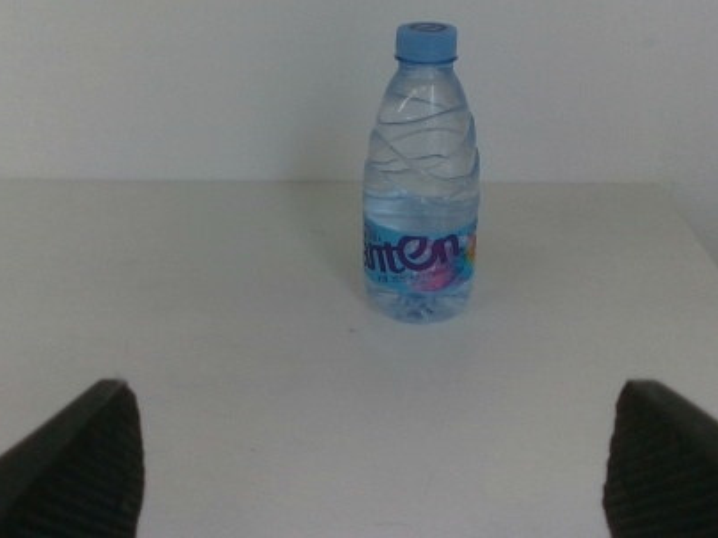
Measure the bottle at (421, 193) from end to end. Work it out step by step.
Actual size ≈ 16.5 cm
Edge pixels: (421, 23), (421, 322)
Size in the image = 322 - 23 = 299 px
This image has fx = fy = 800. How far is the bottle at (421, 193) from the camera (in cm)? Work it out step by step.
Depth = focal length · actual size / size in the image = 800 · 16.5 / 299 = 44.1 cm
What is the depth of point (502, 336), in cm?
44.8
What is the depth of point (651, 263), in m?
0.523
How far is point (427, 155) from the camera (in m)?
0.422
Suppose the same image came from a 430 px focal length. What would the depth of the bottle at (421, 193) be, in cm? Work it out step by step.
Depth = focal length · actual size / size in the image = 430 · 16.5 / 299 = 23.7 cm
